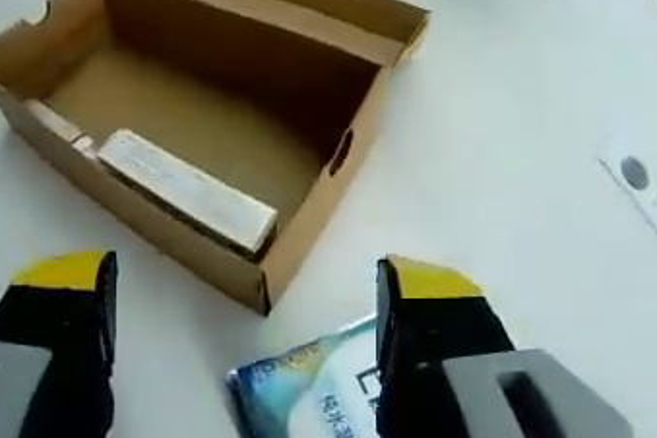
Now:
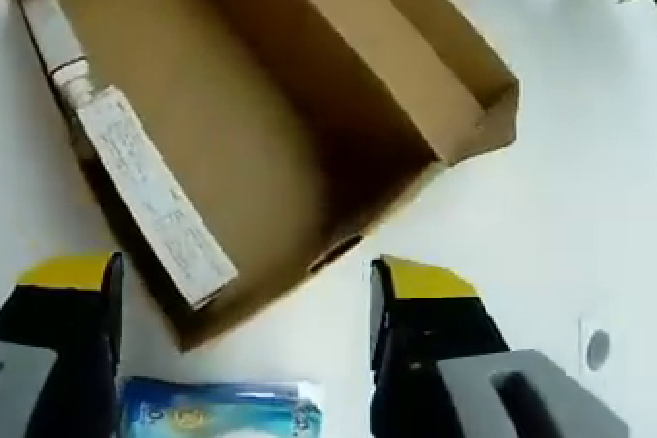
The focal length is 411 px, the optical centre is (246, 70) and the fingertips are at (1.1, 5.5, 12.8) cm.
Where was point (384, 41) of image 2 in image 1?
[309, 24]
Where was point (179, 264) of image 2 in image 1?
[226, 222]
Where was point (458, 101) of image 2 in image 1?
[386, 44]
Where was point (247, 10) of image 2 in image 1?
[198, 54]
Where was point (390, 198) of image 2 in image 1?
[361, 107]
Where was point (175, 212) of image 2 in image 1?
[205, 188]
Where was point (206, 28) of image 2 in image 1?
[172, 85]
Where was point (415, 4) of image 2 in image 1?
[330, 1]
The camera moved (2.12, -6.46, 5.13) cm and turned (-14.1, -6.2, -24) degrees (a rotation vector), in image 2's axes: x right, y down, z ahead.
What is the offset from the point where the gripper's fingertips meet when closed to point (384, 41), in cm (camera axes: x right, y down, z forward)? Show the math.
In image 1: (309, 24)
Lens distortion: small
With the camera's turn undone = (309, 24) rotated by (14.1, 6.2, 24) degrees = (395, -40)
Disparity in y = -40 - 41 = -81 px
Pixels from centre = -40 - 70 = -110 px
Depth = (focal length * move down - pixels from centre * move ahead) / disparity = (411 * (-6.46) - (-110) * 5.13) / (-81) = (-2655.06 - (-564.3)) / (-81) = -2090.76 / (-81) = 25.8 cm
Right of the camera ~ 9.1 cm
Down from the camera ~ -1.9 cm
From the fingertips = (right, down, depth) - fingertips = (9.1, -1.9, 25.8) - (1.1, 5.5, 12.8) = (8.0, -7.4, 13.0) cm
Would closing now pinch that exact spot? no
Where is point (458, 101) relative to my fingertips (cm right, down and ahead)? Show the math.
In image 1: (386, 44)
Lens distortion: noticeable, but triangulation still works here
With the camera's turn undone = (386, 44) rotated by (14.1, 6.2, 24) degrees = (462, 13)
Disparity in y = 13 - 101 = -88 px
Pixels from centre = 13 - 70 = -57 px
Depth = (focal length * move down - pixels from centre * move ahead) / disparity = (411 * (-6.46) - (-57) * 5.13) / (-88) = (-2655.06 - (-292.41)) / (-88) = -2362.65 / (-88) = 26.8 cm
Right of the camera ~ 15.3 cm
Down from the camera ~ 2.3 cm
From the fingertips = (right, down, depth) - fingertips = (15.3, 2.3, 26.8) - (1.1, 5.5, 12.8) = (14.2, -3.2, 14.0) cm
Would closing now pinch that exact spot? no
